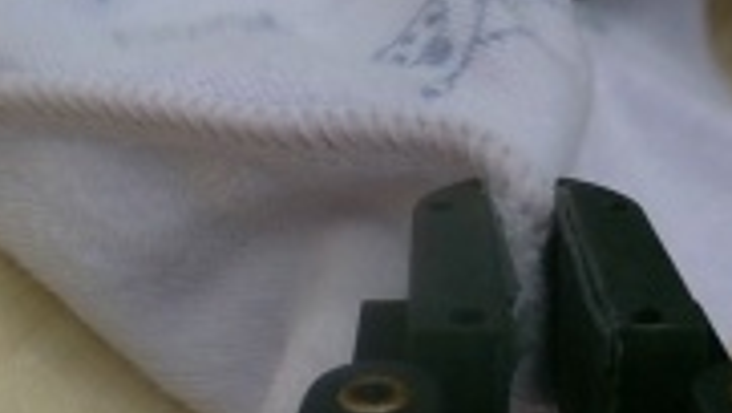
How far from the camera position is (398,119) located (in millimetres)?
109

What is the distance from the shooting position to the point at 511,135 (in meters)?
0.115

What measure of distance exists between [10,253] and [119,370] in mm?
21

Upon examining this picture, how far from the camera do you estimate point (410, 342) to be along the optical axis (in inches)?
3.07

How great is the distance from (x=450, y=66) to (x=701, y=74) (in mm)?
135

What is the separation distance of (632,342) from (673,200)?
0.142m

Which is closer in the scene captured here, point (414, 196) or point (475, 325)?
point (475, 325)

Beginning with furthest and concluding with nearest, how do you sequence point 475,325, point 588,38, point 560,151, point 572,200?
point 588,38
point 560,151
point 572,200
point 475,325

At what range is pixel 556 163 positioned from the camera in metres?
0.123

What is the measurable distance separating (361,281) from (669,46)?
164mm

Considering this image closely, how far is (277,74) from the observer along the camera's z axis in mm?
128

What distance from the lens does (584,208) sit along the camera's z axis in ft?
0.327

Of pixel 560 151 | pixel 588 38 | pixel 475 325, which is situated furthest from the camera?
pixel 588 38

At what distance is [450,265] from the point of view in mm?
88

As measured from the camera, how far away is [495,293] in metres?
0.082

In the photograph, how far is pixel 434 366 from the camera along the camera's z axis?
7.8 centimetres

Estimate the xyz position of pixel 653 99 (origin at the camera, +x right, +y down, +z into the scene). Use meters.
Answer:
(0.075, -0.028, 0.224)

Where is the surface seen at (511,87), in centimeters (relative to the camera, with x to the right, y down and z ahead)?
(2.2, -1.8, 13.2)

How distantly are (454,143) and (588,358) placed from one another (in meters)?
0.036

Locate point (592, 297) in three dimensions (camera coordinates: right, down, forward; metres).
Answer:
(0.022, 0.009, 0.083)

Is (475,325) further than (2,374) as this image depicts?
No

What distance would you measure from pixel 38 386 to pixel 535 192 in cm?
7.6
